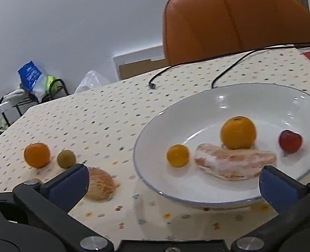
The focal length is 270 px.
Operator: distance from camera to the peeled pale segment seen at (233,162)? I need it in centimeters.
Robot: 23.9cm
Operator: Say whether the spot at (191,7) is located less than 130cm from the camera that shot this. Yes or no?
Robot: Yes
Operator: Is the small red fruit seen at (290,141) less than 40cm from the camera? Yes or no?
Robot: Yes
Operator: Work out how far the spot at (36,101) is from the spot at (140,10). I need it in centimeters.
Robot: 112.5cm
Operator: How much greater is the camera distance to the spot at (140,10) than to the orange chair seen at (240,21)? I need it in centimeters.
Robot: 97.3cm
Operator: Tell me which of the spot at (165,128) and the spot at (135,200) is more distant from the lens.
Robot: The spot at (165,128)
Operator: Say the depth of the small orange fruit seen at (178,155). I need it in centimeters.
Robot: 28.3cm
